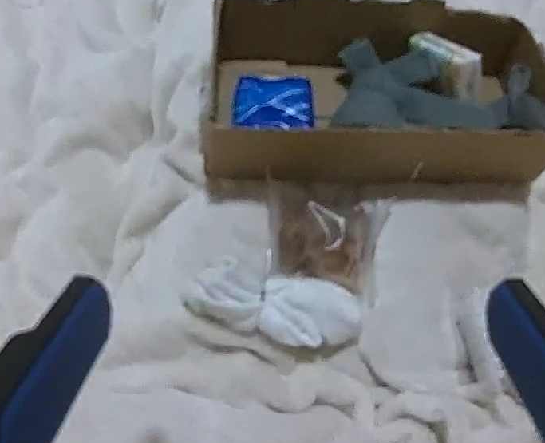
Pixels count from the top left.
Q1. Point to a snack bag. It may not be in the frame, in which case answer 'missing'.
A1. (320,247)

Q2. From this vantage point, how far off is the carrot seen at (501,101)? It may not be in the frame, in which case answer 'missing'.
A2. missing

